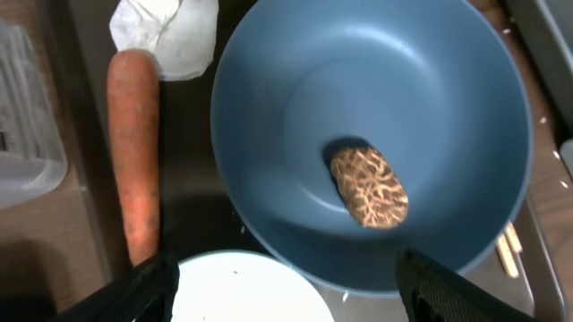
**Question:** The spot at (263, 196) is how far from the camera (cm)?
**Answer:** 18.3 cm

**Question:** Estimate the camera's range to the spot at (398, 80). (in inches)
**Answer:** 8.9 in

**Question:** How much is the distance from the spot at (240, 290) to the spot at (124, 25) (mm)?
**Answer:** 183 mm

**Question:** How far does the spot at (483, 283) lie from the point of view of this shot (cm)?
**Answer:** 22.2 cm

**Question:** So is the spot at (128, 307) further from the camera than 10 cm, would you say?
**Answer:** no

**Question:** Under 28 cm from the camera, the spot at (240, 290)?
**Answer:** yes

